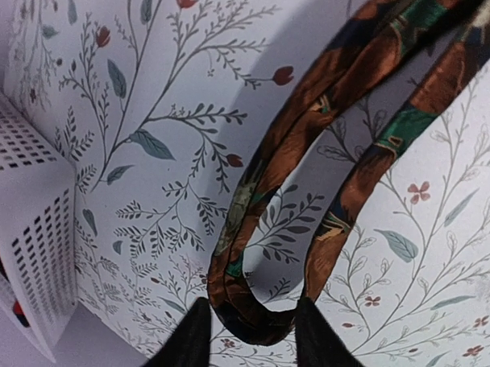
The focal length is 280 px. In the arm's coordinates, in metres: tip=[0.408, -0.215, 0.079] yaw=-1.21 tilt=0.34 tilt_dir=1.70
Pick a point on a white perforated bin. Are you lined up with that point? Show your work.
White perforated bin: pixel (29, 222)
Going straight down, the gripper lands at: (295, 213)
Gap right in the picture ~ -0.176 m
Gap up in the picture ~ -0.008 m
Picture right, in the arm's axes = (cos(yaw), sin(yaw)) = (cos(-1.21), sin(-1.21)) = (0.353, -0.936)
Picture up, in the arm's axes = (-sin(yaw), cos(yaw)) = (0.936, 0.353)
Move = gap right * picture right + gap up * picture up = -0.176 * (0.353, -0.936) + (-0.008) * (0.936, 0.353) = (-0.070, 0.162) m
Target = tip + move = (0.408, -0.215) + (-0.070, 0.162) = (0.338, -0.053) m
Distance to move = sqrt((-0.070)**2 + 0.162**2) = 0.176 m
Lined up (within 0.02 m)? 0.176 >= 0.02, so no
